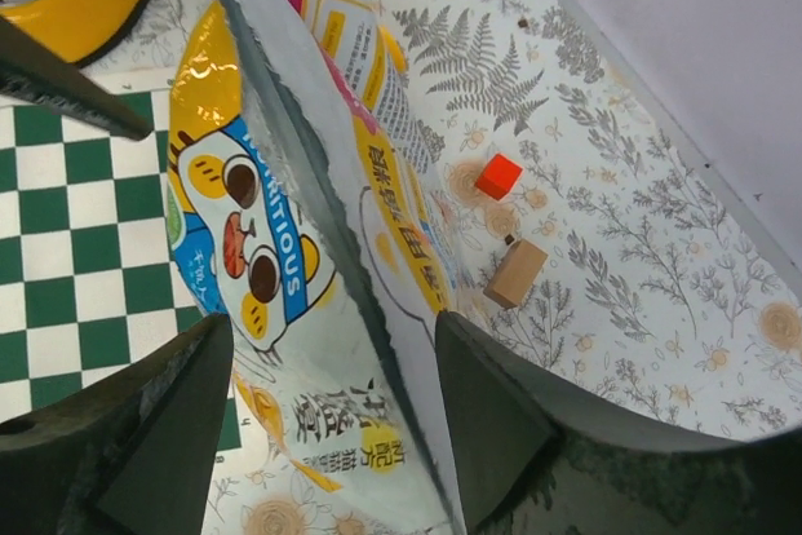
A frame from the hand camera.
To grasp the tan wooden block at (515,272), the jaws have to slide right.
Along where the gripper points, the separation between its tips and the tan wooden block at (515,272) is 7.5 in.
